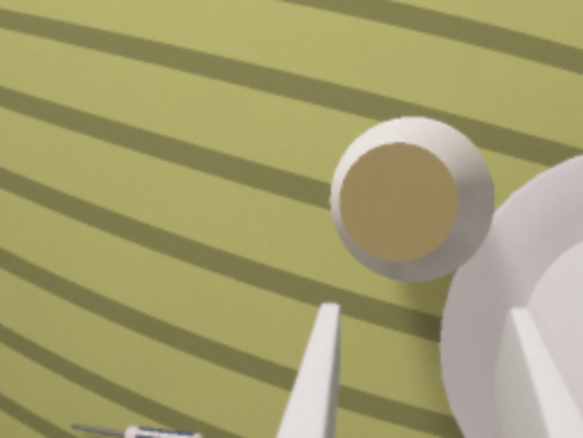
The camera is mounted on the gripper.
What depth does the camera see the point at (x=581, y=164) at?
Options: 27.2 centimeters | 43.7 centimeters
27.2 centimeters

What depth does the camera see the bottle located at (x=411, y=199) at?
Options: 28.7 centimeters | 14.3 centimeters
14.3 centimeters

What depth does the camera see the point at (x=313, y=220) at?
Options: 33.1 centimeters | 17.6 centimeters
33.1 centimeters

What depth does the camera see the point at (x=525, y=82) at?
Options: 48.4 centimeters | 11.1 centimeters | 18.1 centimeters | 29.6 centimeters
29.6 centimeters

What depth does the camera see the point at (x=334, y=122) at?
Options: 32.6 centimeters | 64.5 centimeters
32.6 centimeters

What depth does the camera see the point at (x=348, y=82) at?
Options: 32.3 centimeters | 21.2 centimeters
32.3 centimeters

